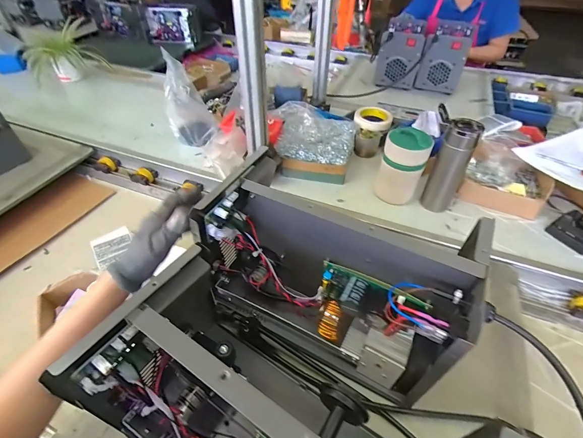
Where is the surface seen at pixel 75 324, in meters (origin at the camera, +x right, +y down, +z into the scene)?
(-0.248, 0.122, 0.356)

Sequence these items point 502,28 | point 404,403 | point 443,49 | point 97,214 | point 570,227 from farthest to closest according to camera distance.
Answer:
point 502,28 → point 443,49 → point 97,214 → point 570,227 → point 404,403

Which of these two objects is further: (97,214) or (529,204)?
(97,214)

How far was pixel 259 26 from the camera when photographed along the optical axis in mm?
551

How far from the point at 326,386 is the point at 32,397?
12.42 inches

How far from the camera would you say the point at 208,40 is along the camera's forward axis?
1.893m

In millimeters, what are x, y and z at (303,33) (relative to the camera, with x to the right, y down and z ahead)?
(70, -1048, 1742)

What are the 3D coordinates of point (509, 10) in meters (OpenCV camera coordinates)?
(1.012, -0.965, 1.434)

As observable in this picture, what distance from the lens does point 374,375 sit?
45.0 cm

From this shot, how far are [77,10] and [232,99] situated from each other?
1720mm

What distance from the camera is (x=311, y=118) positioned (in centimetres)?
83.2

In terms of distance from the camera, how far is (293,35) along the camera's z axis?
1.773 metres

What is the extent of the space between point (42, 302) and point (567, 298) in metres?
1.019

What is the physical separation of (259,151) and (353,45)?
4.760 ft

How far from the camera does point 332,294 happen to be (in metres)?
0.466

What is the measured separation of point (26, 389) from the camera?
32.7 centimetres

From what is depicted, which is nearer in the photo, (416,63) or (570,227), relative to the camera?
(570,227)

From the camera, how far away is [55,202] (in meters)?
0.845

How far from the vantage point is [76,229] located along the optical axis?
31.40 inches

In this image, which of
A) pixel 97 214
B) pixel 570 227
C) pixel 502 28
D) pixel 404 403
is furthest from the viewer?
pixel 502 28

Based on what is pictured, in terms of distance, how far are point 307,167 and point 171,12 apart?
141.0 cm

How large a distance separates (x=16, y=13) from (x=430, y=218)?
7.318 ft

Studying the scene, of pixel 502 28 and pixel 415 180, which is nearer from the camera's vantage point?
pixel 415 180
